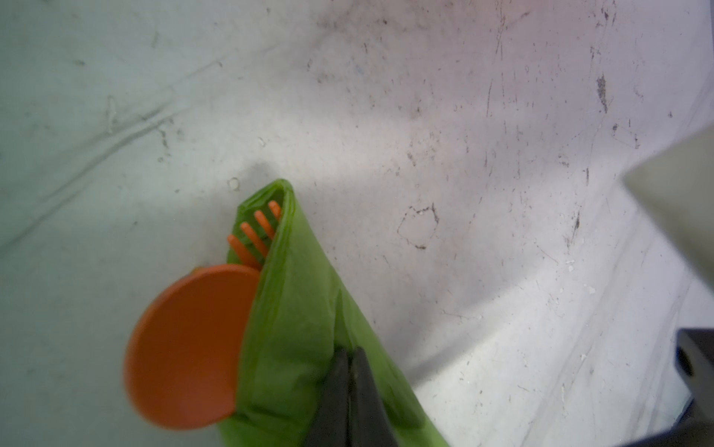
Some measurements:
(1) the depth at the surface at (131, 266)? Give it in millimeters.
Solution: 76 millimeters from the camera.
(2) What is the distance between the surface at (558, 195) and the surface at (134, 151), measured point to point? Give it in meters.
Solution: 0.234 meters or so.
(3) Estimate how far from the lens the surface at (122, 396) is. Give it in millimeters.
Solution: About 75 millimeters.
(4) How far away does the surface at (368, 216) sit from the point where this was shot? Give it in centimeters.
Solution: The depth is 11.1 centimeters.
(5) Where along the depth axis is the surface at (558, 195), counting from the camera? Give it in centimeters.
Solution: I'd estimate 17.6 centimeters.
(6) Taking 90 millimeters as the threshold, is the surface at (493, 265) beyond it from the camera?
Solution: Yep
